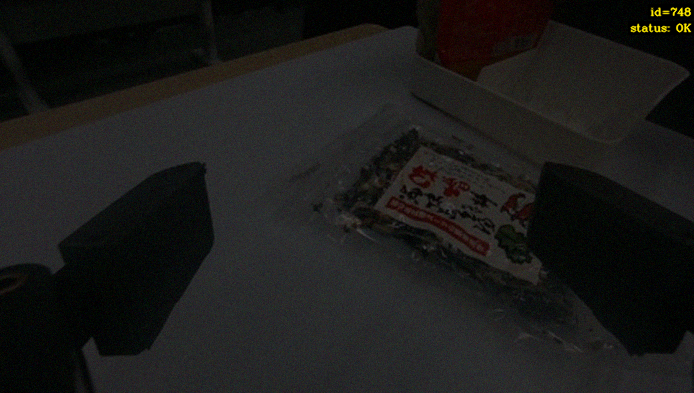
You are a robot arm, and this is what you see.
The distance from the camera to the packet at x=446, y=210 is 27 centimeters.
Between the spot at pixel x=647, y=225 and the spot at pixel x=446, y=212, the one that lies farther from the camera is the spot at pixel x=446, y=212.
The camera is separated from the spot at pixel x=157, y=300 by 7 centimeters.
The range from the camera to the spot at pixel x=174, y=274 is 8 centimeters.
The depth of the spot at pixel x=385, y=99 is 41 centimeters.
